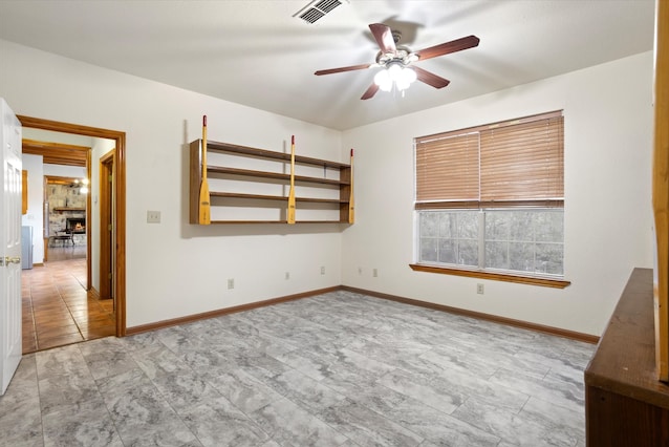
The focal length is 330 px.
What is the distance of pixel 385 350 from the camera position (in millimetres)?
2934

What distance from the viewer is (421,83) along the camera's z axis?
347cm

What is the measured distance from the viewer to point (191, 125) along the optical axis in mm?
3756

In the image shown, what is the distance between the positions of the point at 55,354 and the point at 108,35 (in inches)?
106

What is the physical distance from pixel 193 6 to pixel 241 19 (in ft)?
1.05

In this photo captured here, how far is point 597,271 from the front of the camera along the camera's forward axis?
3111 millimetres

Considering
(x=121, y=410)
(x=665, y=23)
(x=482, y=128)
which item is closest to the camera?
(x=665, y=23)

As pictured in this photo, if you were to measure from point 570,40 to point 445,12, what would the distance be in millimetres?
1176

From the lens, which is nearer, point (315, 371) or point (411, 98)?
point (315, 371)

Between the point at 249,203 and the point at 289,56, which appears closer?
the point at 289,56

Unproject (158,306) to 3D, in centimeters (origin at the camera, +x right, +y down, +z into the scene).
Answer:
(-187, 89, 353)

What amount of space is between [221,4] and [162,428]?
105 inches

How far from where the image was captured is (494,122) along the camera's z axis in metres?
3.74

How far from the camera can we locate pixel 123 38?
8.68 feet

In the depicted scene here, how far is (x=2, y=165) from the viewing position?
85.3 inches

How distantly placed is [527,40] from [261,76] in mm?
2376

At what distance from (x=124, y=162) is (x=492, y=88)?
3930 millimetres

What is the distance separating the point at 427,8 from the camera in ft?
7.45

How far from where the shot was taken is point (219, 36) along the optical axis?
2608 mm

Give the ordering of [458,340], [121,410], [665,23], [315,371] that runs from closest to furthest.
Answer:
[665,23], [121,410], [315,371], [458,340]

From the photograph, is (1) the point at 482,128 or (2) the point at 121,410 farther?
(1) the point at 482,128

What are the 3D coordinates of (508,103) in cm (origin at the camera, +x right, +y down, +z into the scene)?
(190, -131, 363)

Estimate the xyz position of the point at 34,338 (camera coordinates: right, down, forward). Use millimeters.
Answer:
(-2890, 1105, 3191)
